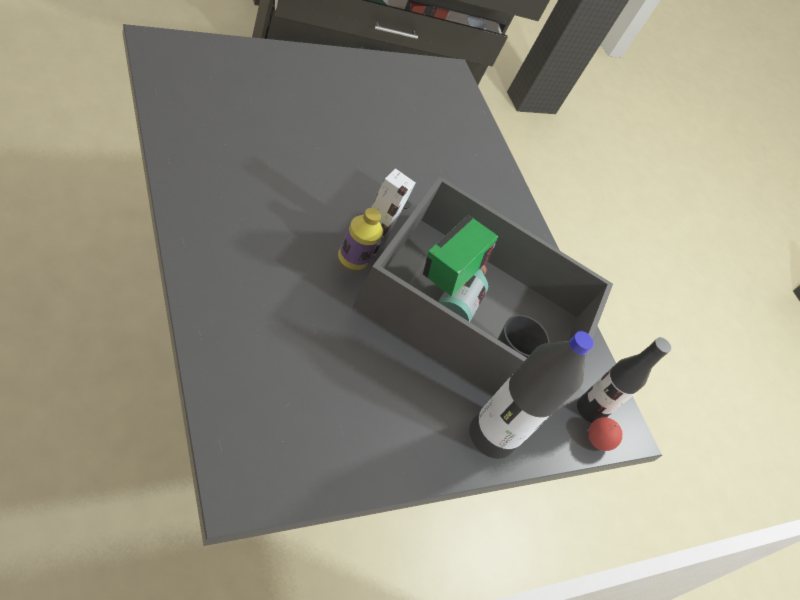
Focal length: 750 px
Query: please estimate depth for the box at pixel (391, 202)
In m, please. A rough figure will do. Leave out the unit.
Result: 1.4
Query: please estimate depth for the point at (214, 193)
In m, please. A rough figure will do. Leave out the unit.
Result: 1.4
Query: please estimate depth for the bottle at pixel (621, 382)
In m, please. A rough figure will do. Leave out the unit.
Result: 1.3
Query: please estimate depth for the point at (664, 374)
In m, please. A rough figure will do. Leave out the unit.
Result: 2.6
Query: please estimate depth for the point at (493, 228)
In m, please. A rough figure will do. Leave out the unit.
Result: 1.5
